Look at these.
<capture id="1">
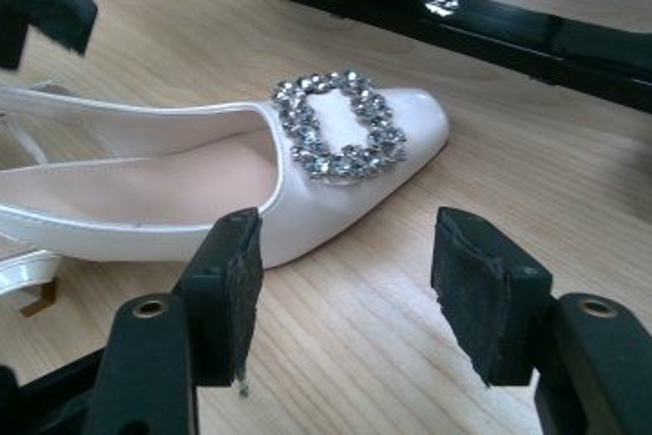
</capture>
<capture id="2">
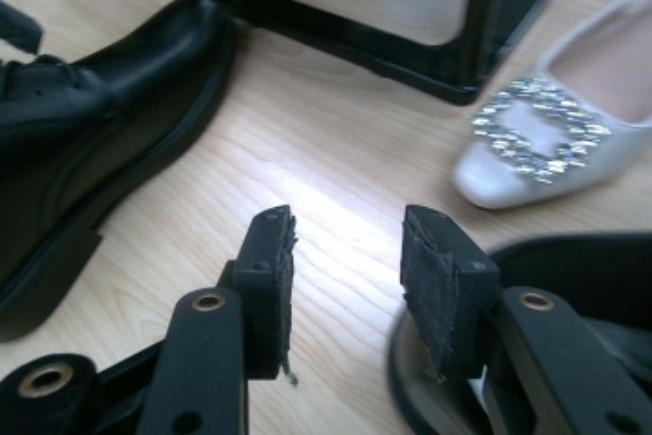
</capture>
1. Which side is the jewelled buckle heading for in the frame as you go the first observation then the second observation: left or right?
right
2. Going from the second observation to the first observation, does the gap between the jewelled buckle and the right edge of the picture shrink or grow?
grow
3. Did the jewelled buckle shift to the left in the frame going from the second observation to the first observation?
yes
